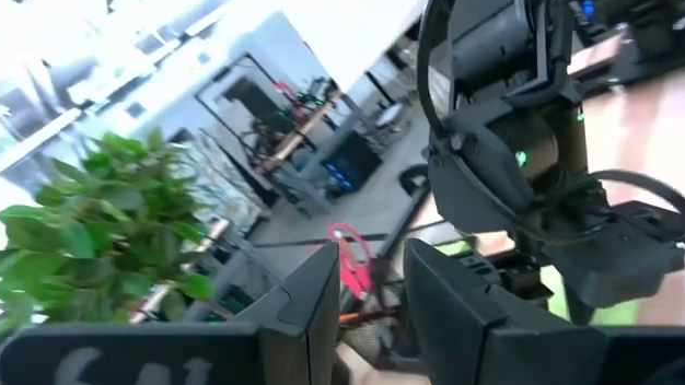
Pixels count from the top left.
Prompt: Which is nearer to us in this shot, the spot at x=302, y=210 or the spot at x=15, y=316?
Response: the spot at x=15, y=316

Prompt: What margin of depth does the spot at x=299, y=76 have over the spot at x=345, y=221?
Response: 123 centimetres

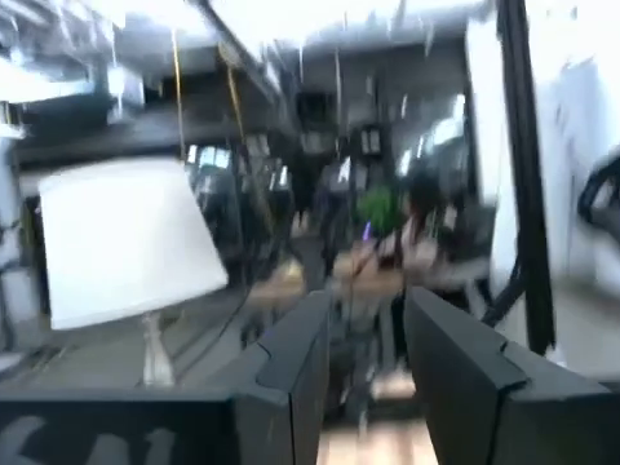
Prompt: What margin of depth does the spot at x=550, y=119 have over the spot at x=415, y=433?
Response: 308 centimetres

